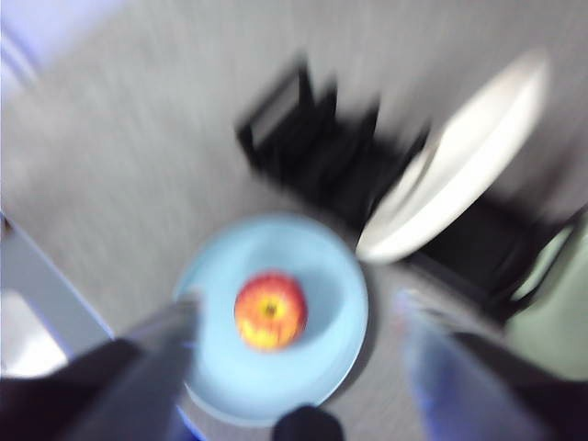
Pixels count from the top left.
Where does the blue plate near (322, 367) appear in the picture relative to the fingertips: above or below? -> In the picture, the blue plate near (322, 367) is below the fingertips.
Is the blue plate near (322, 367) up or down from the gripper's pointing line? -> To aim directly at the blue plate near (322, 367), the end effector must shift, in its own frame, down.
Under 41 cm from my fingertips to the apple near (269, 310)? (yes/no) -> Yes
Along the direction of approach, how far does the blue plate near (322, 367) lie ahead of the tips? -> To be level with the blue plate near (322, 367), the gripper must still advance 19.5 cm.
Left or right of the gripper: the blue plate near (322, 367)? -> In this image, the blue plate near (322, 367) sits on the gripper's right.
